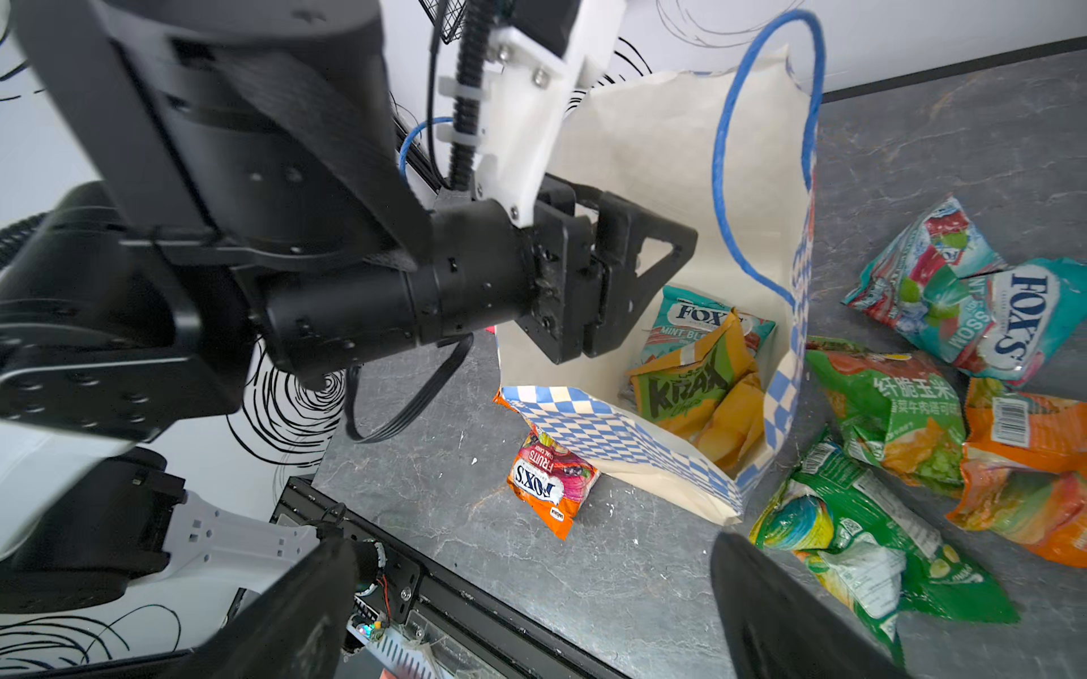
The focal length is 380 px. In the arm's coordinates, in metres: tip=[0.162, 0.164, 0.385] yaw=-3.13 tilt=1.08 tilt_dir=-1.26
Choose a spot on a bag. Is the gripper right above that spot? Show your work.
Bag: at (647, 147)
Spot straight below the gripper: (716, 568)
Offset right in the image ≈ 0.043 m, after correcting for the viewing angle (in raw pixels, the point is left of the landing spot)
Offset up in the image ≈ 0.325 m
Image right, in the arm's axes = (cos(yaw), sin(yaw)) = (cos(-3.13), sin(-3.13)) = (-1.000, -0.012)
Image up, in the arm's axes = (-sin(yaw), cos(yaw)) = (0.012, -1.000)
Move = offset right · image right + offset up · image up = 0.043 · (-1.000, -0.012) + 0.325 · (0.012, -1.000) = (-0.039, -0.326) m
New position = tip + move = (0.162, 0.164) + (-0.039, -0.326) = (0.123, -0.162) m
Distance to move = √((-0.039)² + (-0.326)²) = 0.328 m
Lined up (within 0.02 m)? 0.328 ≥ 0.02, so no
